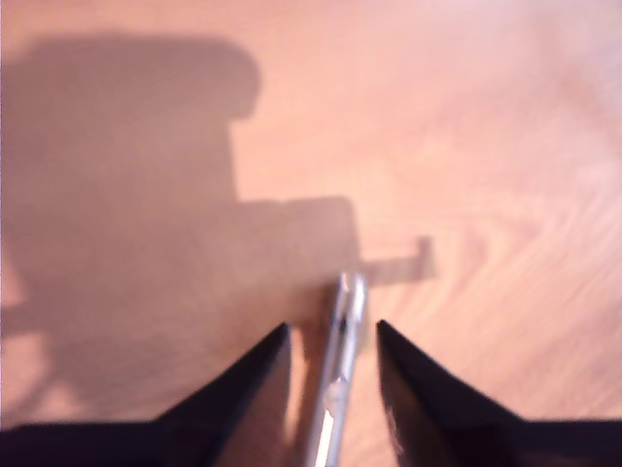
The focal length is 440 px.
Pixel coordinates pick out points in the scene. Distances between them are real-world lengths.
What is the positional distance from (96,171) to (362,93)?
0.385 ft

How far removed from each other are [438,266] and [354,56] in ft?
0.338

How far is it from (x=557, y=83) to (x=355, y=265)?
0.139 meters

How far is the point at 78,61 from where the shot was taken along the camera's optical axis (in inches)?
6.89

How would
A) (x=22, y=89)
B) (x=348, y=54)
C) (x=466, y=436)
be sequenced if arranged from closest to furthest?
(x=466, y=436) → (x=22, y=89) → (x=348, y=54)

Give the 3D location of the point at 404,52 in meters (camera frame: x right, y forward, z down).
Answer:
(0.038, 0.205, -0.089)

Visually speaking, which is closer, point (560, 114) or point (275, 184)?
point (275, 184)

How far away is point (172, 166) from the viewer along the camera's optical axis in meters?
0.181

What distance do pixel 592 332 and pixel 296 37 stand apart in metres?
0.199

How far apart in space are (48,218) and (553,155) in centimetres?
22.8

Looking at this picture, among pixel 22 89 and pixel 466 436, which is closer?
pixel 466 436

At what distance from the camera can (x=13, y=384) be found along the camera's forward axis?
166 millimetres

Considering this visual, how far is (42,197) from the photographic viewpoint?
0.560ft

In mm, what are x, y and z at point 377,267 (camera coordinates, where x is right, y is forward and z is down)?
(25, 198, 11)

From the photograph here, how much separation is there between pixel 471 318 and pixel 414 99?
10.6 centimetres

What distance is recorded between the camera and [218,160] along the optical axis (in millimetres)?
185

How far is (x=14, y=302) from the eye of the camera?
0.549 ft

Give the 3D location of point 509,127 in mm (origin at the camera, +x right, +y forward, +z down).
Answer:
(91, 215, -56)

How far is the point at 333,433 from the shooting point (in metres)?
0.182

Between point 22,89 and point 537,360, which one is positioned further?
point 537,360

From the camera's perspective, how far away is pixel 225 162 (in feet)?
0.609

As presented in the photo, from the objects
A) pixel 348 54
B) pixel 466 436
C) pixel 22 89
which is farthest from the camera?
pixel 348 54

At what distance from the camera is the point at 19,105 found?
0.170 metres
